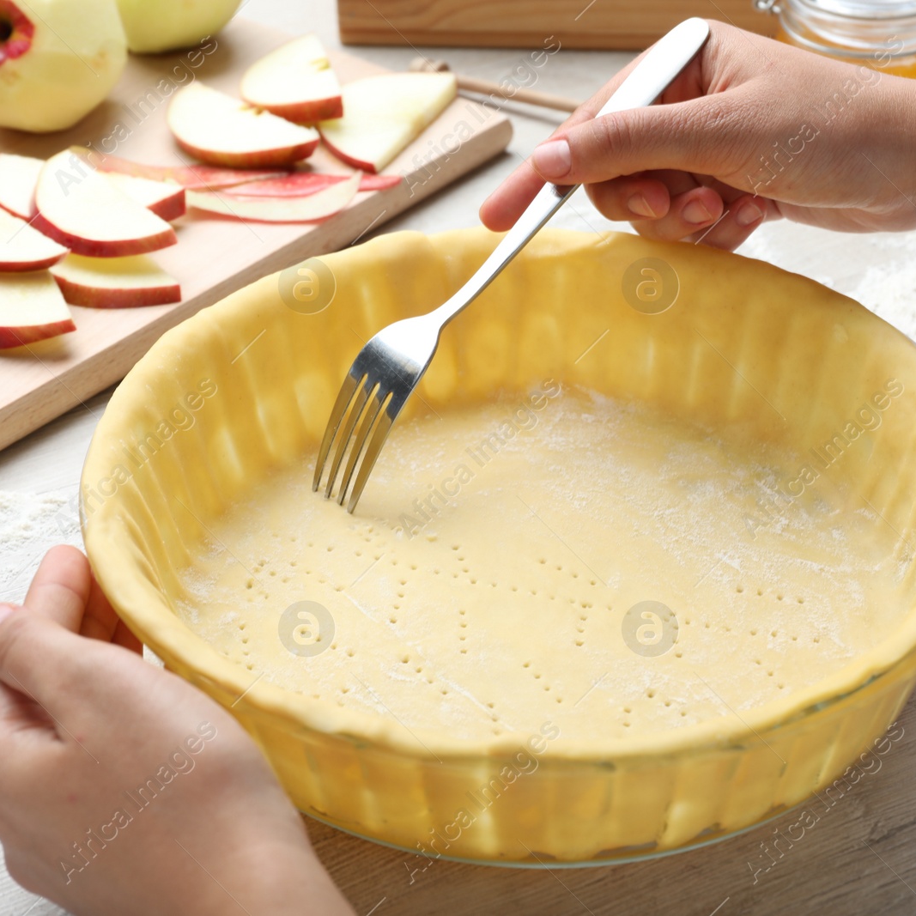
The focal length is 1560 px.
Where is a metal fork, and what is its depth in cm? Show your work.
Location: (423, 332)
Endpoints: (312, 485), (699, 20)
Span in the image = √((699 − 312)² + (485 − 20)²) = 605 px
Actual span ≈ 18.3 cm
Depth = focal length × actual span ÷ span in the image = 1560 × 18.3 ÷ 605 = 47.2 cm
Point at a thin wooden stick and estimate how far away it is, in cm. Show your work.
Location: (496, 87)
Endpoints: (410, 64), (577, 107)
Span in the image = √((577 − 410)² + (107 − 64)²) = 172 px
Actual span ≈ 7.6 cm
Depth = focal length × actual span ÷ span in the image = 1560 × 7.6 ÷ 172 = 68.9 cm
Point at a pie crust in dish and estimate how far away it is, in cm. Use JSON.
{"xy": [549, 538], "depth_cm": 47.4}
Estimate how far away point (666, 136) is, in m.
0.47
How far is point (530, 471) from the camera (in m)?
0.50
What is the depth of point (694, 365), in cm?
49.9
